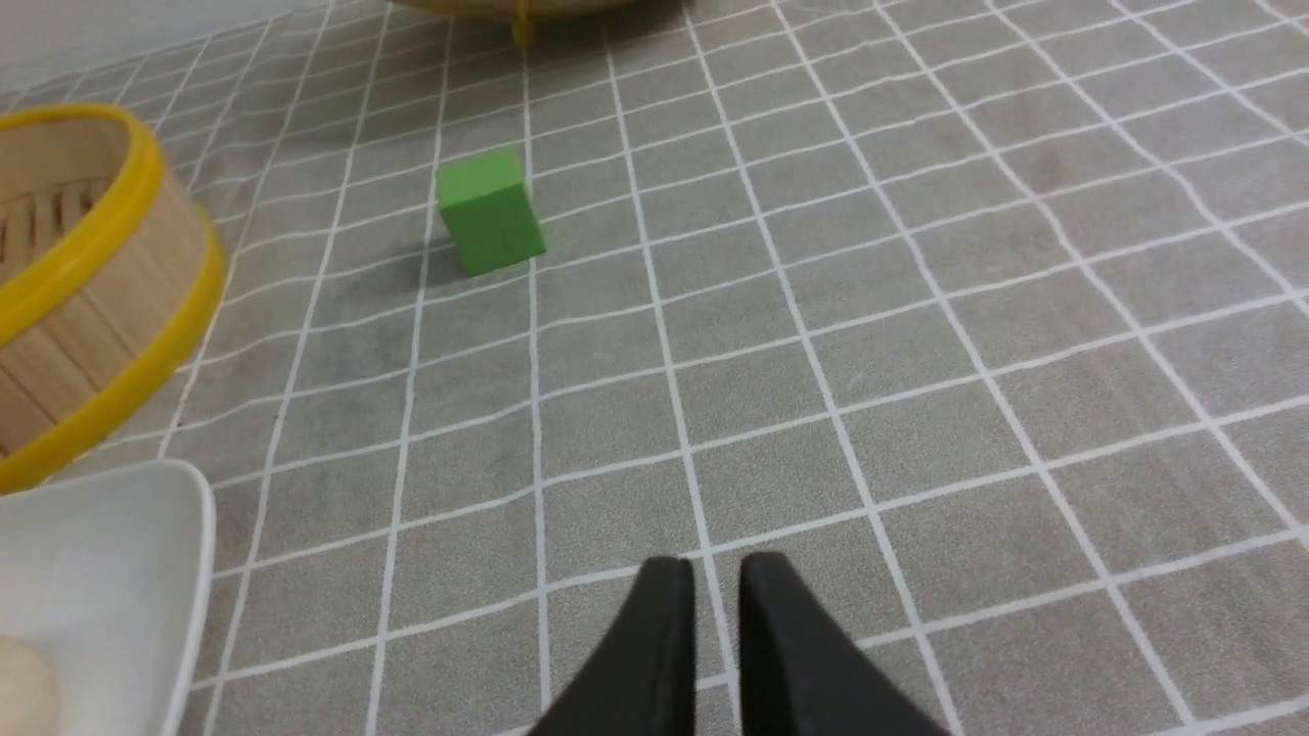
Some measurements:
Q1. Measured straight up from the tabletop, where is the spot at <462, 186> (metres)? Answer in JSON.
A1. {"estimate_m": 0.034}

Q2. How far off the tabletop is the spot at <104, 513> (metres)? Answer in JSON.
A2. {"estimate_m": 0.017}

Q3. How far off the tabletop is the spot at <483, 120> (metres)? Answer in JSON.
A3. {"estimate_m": 0.000}

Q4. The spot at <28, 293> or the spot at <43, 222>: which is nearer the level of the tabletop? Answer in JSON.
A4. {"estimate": "spot at <43, 222>"}

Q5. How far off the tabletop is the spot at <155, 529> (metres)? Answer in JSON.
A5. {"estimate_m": 0.016}

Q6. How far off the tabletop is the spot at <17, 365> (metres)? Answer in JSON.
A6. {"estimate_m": 0.044}

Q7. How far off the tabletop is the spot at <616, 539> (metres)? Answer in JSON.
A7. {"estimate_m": 0.000}

